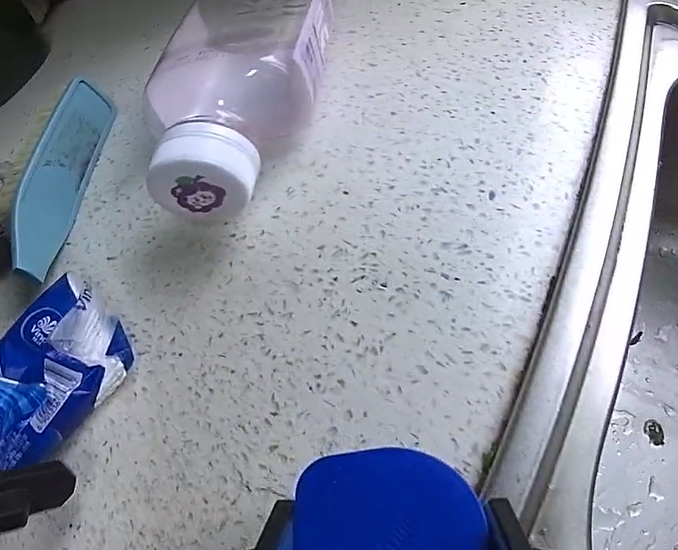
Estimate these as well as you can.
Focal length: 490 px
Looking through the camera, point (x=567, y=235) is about 6.8 inches away.
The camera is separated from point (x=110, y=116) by 9.3 inches.
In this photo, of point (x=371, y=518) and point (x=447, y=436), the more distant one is point (x=447, y=436).
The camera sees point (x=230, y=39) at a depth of 7.0 inches.
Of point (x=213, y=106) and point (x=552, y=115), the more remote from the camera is point (x=552, y=115).
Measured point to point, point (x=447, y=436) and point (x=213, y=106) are 5.7 inches apart.
